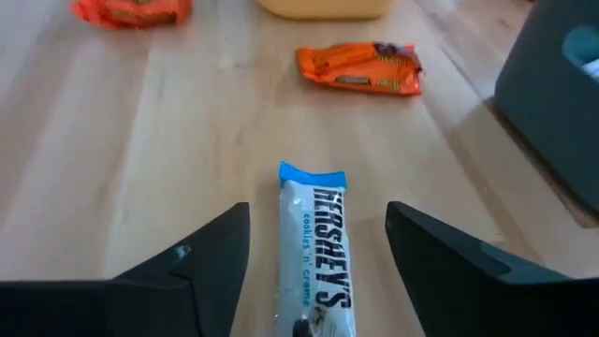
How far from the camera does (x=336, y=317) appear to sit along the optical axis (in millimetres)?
107

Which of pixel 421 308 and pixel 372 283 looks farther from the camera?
pixel 372 283

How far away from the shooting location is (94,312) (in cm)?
3.4

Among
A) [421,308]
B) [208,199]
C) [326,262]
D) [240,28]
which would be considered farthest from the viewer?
[240,28]

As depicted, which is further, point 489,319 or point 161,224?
point 161,224

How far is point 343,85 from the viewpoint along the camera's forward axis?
0.626ft

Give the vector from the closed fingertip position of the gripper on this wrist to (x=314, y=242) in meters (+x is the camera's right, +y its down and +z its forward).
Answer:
(-0.004, 0.012, 0.014)

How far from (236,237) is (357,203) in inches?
3.13

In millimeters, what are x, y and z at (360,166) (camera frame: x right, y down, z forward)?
(33, 0, 162)

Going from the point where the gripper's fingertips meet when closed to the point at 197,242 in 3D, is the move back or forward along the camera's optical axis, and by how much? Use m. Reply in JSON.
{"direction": "back", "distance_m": 0.037}

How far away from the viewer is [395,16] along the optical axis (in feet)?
0.888

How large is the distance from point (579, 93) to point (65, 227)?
0.783 ft

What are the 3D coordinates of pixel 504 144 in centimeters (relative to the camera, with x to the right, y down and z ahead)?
(12.4, -1.3, 18.2)

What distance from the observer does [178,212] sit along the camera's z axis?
0.137 m

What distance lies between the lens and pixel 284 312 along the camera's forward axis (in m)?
0.109

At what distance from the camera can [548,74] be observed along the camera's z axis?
0.154 meters

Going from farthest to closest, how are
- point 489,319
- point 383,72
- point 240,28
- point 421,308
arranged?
1. point 240,28
2. point 383,72
3. point 421,308
4. point 489,319

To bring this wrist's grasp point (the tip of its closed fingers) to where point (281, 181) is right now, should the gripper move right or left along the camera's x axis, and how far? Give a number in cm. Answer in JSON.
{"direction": "left", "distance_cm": 1.8}

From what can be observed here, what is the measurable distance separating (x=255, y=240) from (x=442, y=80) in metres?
0.176

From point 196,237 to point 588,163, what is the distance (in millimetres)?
180

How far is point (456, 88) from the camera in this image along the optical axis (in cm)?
21.2

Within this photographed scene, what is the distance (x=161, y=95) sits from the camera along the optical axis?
0.600 feet

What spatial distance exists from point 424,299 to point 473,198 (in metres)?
0.093

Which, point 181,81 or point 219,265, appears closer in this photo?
point 219,265

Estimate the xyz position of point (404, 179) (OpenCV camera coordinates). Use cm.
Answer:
(5.6, 0.6, 15.9)

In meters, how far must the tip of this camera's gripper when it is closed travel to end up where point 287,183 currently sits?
0.038

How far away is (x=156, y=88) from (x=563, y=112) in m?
0.224
